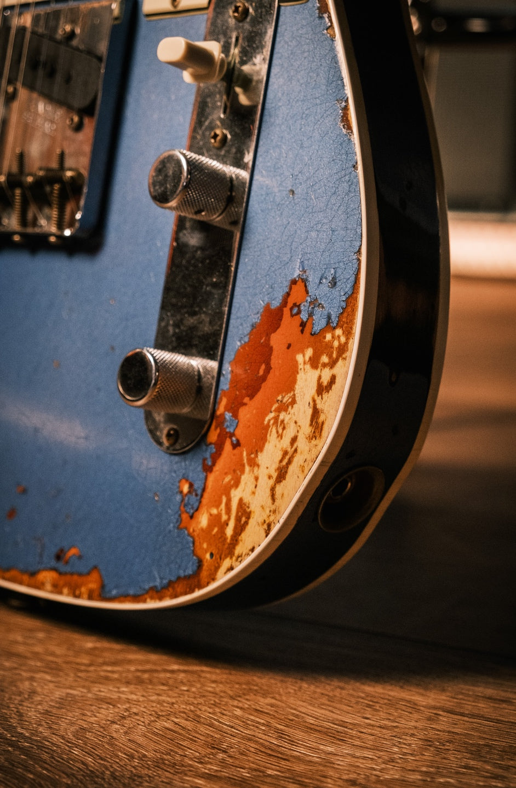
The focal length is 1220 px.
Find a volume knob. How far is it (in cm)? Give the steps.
Position in the image: (167, 382)
Edge pixels: (118, 372), (211, 390)
Size in the image = √((211 - 118)² + (390 - 372)²) = 95 px
Physical size ≈ 2.4 cm
Depth = focal length · physical size / size in the image = 1220 · 2.4 / 95 = 30.8 cm
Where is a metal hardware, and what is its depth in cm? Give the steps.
Position in the image: (199, 187)
Edge pixels: (150, 169), (243, 204)
Size in the image = √((243 - 150)² + (204 - 169)²) = 99 px
Physical size ≈ 2.5 cm
Depth = focal length · physical size / size in the image = 1220 · 2.5 / 99 = 30.8 cm
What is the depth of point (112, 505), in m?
0.33
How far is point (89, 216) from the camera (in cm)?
35.3
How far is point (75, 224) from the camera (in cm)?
36.0
